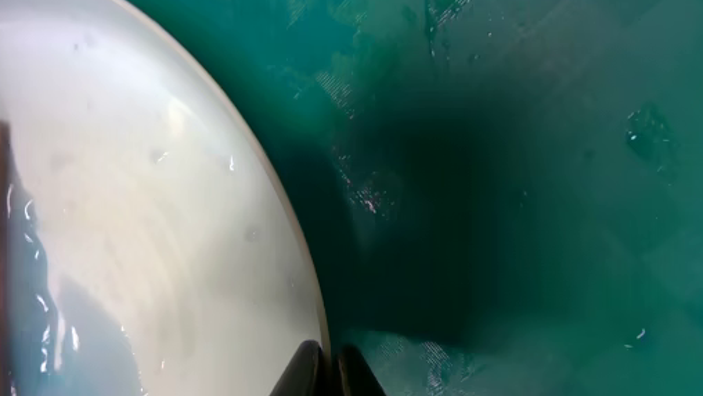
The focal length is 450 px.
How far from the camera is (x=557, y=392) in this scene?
103 mm

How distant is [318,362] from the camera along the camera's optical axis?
0.085 meters

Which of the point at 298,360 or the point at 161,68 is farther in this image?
the point at 161,68

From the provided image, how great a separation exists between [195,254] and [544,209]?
3.29 inches

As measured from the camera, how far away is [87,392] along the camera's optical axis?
127 mm

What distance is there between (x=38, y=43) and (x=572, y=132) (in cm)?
13.2

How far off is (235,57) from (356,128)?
0.034 metres

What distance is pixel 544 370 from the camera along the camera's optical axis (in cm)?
10.3

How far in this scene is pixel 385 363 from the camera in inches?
4.32

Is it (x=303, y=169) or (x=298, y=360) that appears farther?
(x=303, y=169)

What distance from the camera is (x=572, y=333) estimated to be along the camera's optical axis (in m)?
0.101

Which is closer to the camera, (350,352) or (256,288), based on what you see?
(350,352)

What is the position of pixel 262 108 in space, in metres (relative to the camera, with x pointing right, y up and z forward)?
(-0.022, 0.021, 0.107)

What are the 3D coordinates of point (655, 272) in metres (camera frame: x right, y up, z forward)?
(0.063, -0.015, 0.096)

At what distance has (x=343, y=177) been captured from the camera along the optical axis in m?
0.106

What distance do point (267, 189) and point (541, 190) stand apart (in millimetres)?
61

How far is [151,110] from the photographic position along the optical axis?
0.110m
